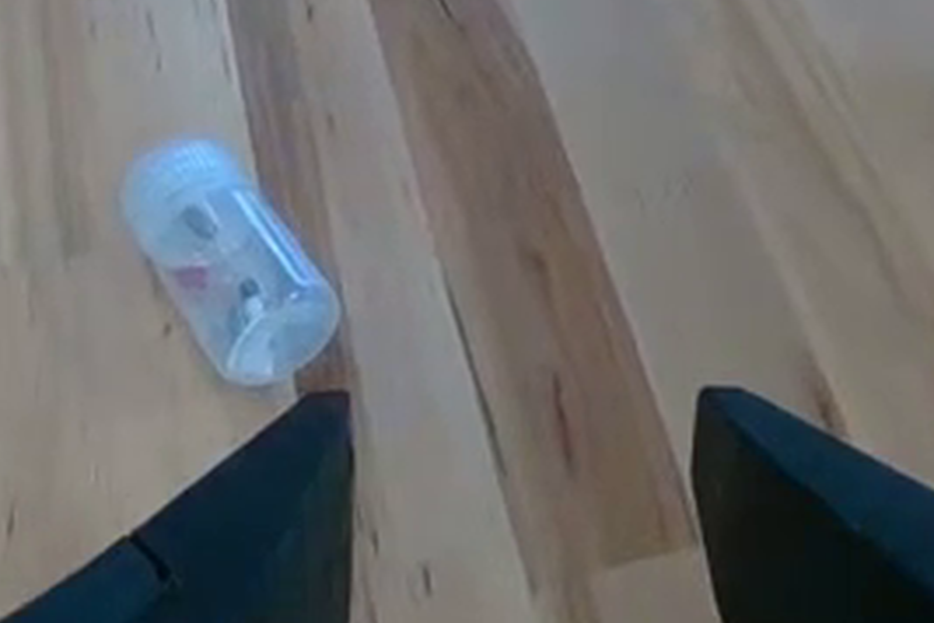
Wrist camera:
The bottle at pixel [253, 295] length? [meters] About 0.068 metres, I think.
